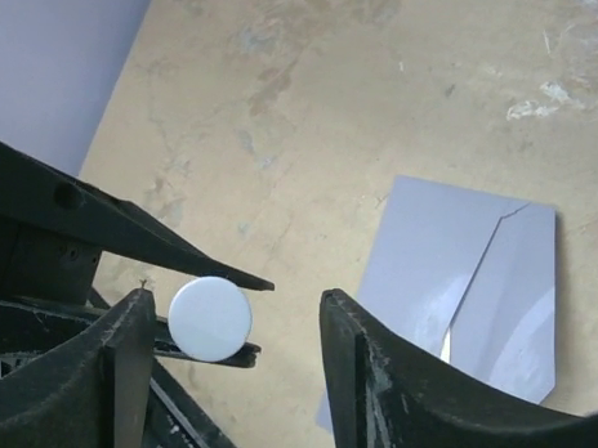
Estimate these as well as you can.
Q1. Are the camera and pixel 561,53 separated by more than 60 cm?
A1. no

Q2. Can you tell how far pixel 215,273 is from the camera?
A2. Pixel 215,273 lies at roughly 19.5 cm from the camera.

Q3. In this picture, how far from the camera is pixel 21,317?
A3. The estimated depth of pixel 21,317 from the camera is 16.1 cm.

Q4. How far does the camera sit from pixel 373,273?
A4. Looking through the camera, pixel 373,273 is about 47.2 cm away.

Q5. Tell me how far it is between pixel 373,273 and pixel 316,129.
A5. The distance of pixel 373,273 from pixel 316,129 is about 15.3 cm.

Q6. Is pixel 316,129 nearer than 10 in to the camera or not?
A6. no

